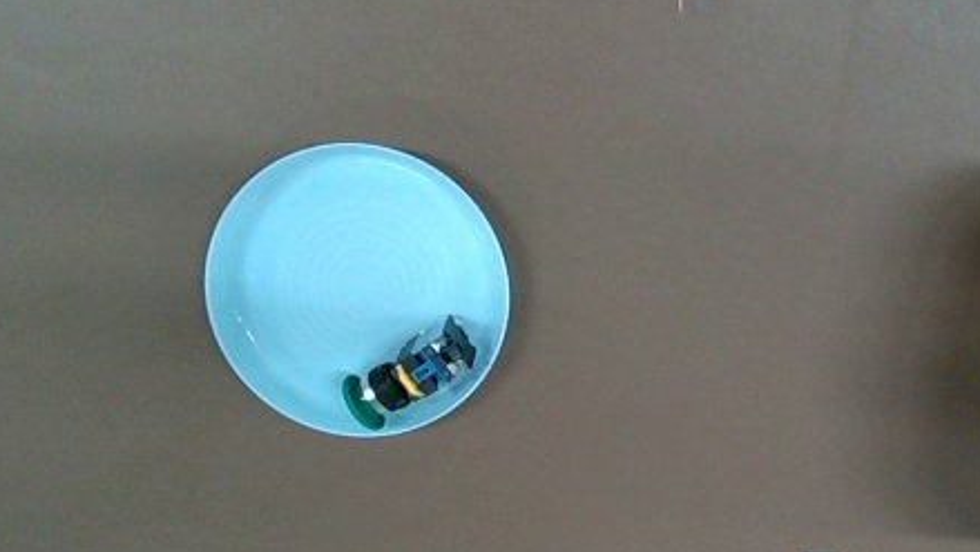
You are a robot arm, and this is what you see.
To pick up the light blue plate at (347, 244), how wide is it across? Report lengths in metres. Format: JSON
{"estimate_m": 0.186}
